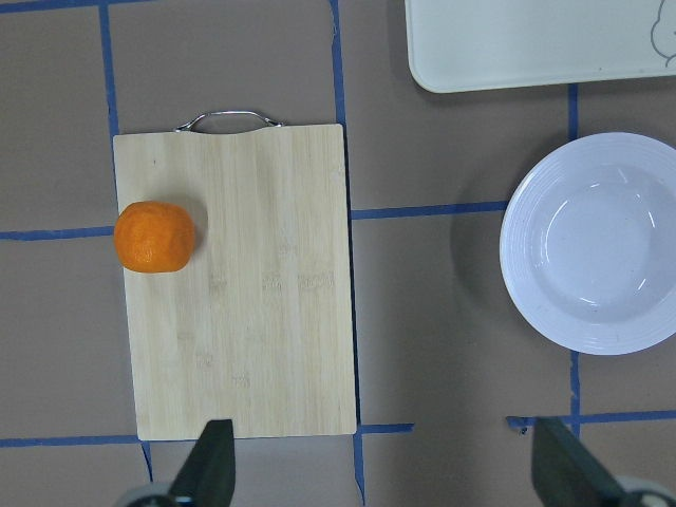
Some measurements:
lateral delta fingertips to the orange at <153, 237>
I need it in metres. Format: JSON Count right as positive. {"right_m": -0.19}
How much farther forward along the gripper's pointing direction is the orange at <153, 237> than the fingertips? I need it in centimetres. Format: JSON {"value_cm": 29}
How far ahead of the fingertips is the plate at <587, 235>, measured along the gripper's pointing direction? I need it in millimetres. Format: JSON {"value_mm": 360}
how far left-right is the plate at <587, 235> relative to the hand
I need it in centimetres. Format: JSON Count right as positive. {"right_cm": 24}
